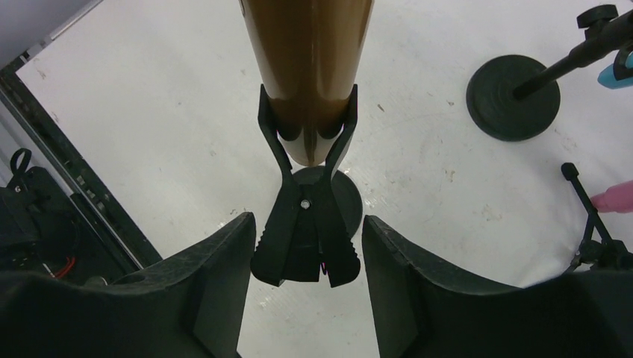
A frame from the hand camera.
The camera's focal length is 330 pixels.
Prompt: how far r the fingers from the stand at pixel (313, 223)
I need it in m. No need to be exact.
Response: About 0.02 m.

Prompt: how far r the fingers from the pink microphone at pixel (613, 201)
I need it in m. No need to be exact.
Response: About 0.38 m.

